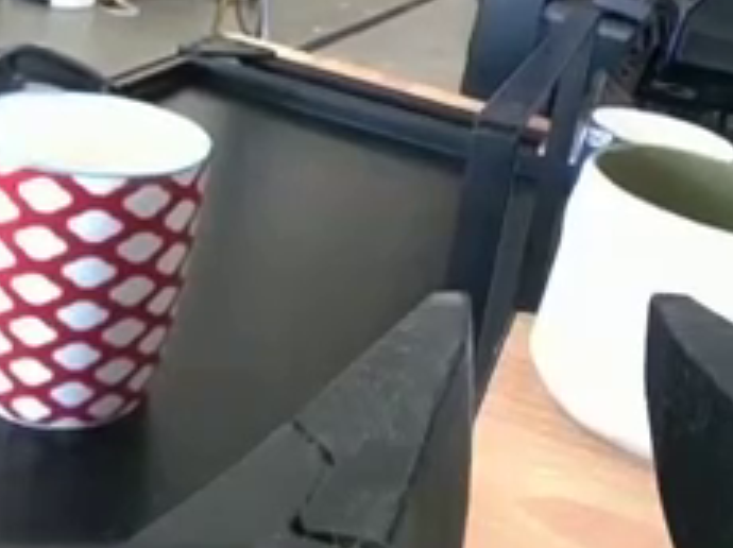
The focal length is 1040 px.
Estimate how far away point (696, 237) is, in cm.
33.8
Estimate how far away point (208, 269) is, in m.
0.543
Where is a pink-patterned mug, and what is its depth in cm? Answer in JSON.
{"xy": [81, 205], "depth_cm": 34.4}
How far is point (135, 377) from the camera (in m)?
0.395
